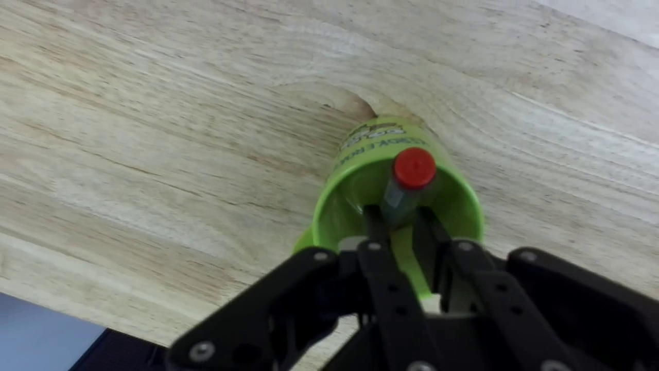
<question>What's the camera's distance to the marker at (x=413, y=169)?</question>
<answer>It's roughly 6.1 inches from the lens.</answer>
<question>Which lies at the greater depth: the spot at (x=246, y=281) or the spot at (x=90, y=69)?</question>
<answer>The spot at (x=246, y=281) is farther.</answer>
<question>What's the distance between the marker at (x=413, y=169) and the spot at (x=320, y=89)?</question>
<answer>That's roughly 5.1 inches.</answer>
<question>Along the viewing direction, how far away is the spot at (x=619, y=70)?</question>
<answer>9.4 inches from the camera.</answer>
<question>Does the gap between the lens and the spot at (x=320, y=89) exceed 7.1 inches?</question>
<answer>Yep</answer>
